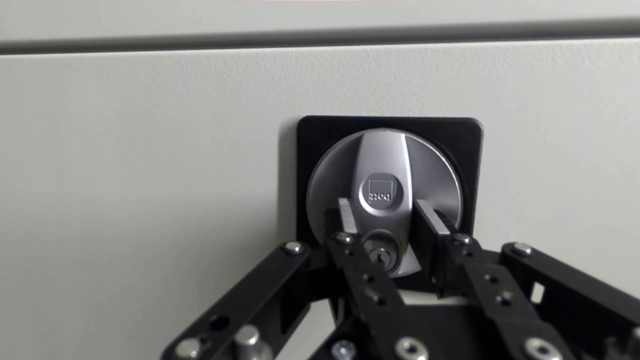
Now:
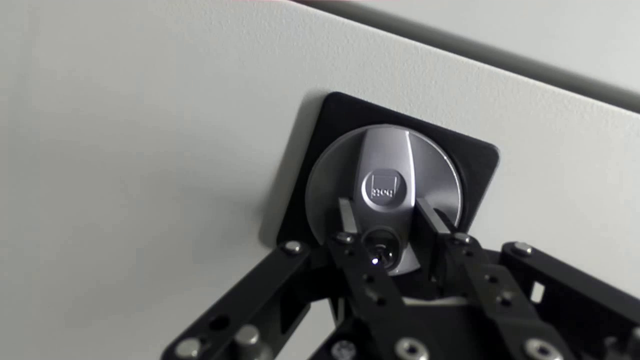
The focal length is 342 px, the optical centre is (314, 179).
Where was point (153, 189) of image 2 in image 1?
[177, 251]
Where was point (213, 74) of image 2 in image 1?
[196, 135]
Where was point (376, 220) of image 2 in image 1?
[375, 224]
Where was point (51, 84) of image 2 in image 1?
[70, 186]
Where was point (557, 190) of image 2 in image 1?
[553, 141]
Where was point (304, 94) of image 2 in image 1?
[278, 128]
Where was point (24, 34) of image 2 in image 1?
[38, 152]
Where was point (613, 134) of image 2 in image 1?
[593, 68]
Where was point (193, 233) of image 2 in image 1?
[223, 281]
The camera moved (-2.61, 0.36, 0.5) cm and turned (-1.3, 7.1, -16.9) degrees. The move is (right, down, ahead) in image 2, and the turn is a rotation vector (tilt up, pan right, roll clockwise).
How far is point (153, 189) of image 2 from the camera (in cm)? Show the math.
Match in image 1: (177, 251)
Lens distortion: small
Corrected for the turn = (177, 251) rotated by (1.3, -7.1, 16.9) degrees = (111, 195)
Disparity in x = 111 - 153 = -42 px
Pixels from centre = 111 - 314 = -203 px
Depth = (focal length · move right - pixels from centre · move ahead) / disparity = (342 · (-2.61) - (-203) · 0.5) / (-42) = (-892.62 - (-101.5)) / (-42) = -791.12 / (-42) = 18.8 cm
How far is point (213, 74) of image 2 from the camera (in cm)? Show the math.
Match in image 1: (196, 135)
Lens distortion: small
Corrected for the turn = (196, 135) rotated by (1.3, -7.1, 16.9) degrees = (167, 84)
Disparity in x = 167 - 213 = -46 px
Pixels from centre = 167 - 314 = -147 px
Depth = (focal length · move right - pixels from centre · move ahead) / disparity = (342 · (-2.61) - (-147) · 0.5) / (-46) = (-892.62 - (-73.5)) / (-46) = -819.12 / (-46) = 17.8 cm
